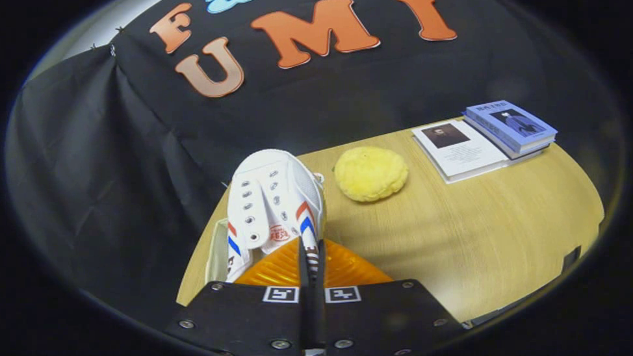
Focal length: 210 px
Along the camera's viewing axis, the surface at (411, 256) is 30 cm out.
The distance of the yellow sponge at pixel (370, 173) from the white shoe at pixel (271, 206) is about 25 cm.
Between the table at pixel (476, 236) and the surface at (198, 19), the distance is 86 cm.
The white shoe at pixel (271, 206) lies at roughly 15 cm from the camera.
